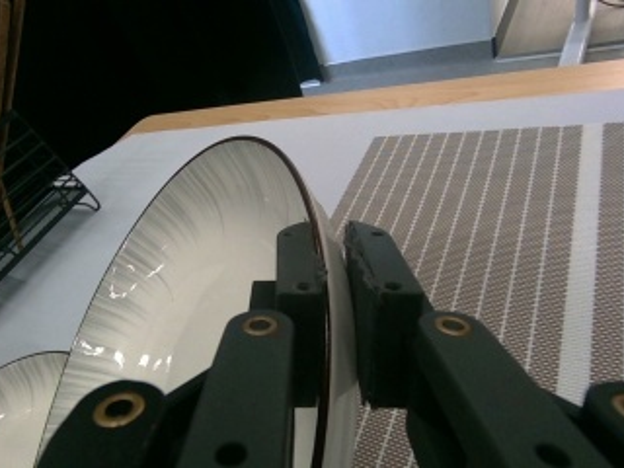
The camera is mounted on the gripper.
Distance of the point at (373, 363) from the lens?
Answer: 7.8 cm.
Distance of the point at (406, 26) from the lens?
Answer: 168.9 cm.
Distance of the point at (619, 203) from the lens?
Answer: 23.8 cm.
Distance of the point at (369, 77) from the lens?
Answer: 190.0 cm.
